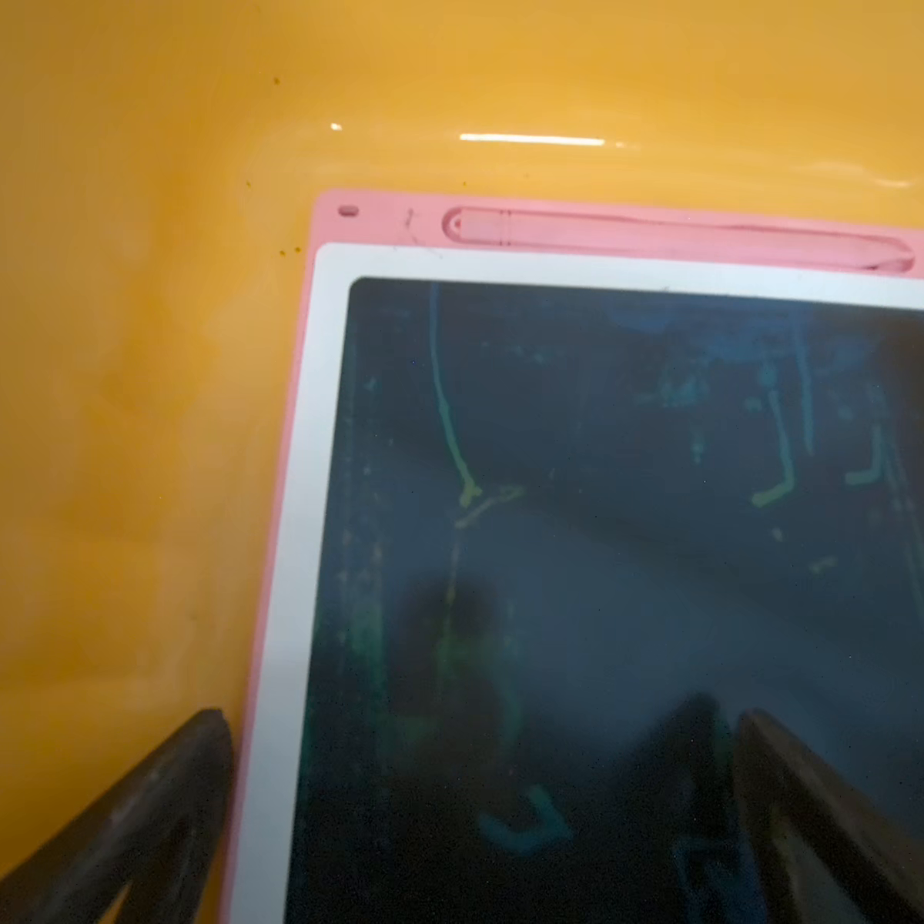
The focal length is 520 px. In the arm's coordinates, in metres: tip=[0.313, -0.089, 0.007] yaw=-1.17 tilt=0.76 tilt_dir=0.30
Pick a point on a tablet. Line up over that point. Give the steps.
Tablet: at (685, 473)
Spot straight below the gripper: (486, 743)
Offset right in the picture ~ 0.042 m
Offset up in the picture ~ 0.047 m
Picture right, in the arm's axes = (cos(yaw), sin(yaw)) = (cos(-1.17), sin(-1.17)) = (0.390, -0.921)
Picture up, in the arm's axes = (-sin(yaw), cos(yaw)) = (0.921, 0.390)
Move = offset right * picture right + offset up * picture up = 0.042 * (0.390, -0.921) + 0.047 * (0.921, 0.390) = (0.060, -0.020) m
Goal = tip + move = (0.313, -0.089) + (0.060, -0.020) = (0.373, -0.109) m
Distance to move = sqrt(0.060**2 + (-0.020)**2) = 0.063 m
Lined up already (within 0.02 m)? 0.063 >= 0.02, so no
